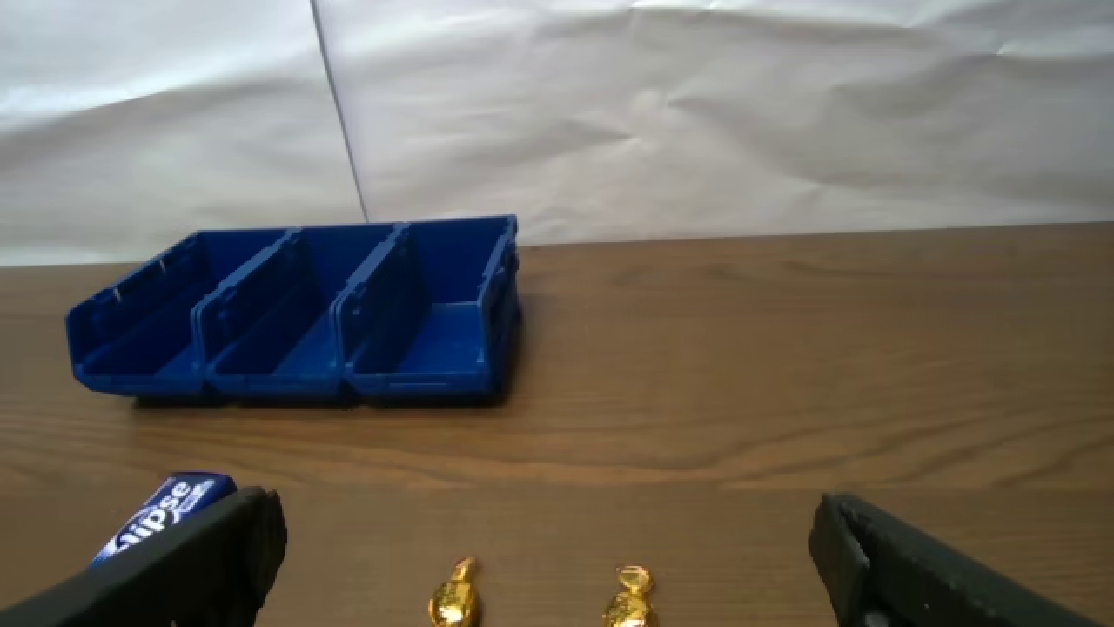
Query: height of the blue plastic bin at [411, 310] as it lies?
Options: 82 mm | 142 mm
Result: 82 mm
